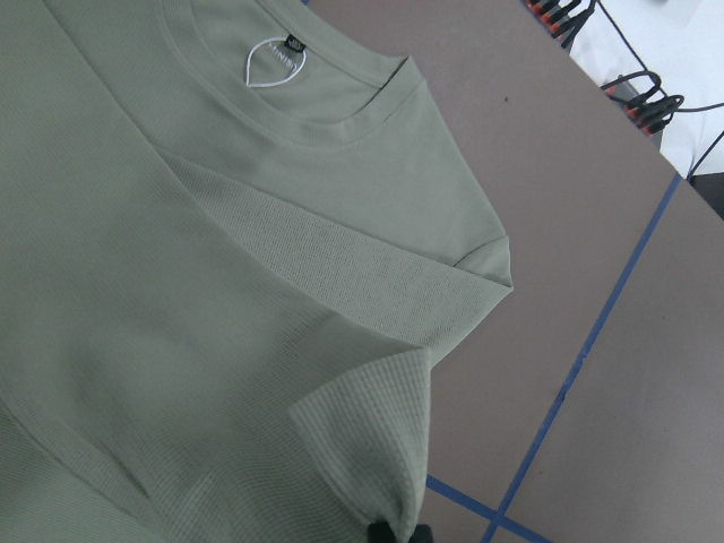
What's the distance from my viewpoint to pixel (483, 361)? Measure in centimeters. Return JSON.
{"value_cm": 47.1}

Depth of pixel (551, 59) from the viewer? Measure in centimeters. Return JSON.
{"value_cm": 48.0}

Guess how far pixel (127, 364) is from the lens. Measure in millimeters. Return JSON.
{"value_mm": 265}

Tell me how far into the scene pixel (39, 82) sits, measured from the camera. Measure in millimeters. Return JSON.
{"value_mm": 327}

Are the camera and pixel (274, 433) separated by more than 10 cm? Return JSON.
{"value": true}

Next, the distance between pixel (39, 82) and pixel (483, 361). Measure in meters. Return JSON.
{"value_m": 0.395}

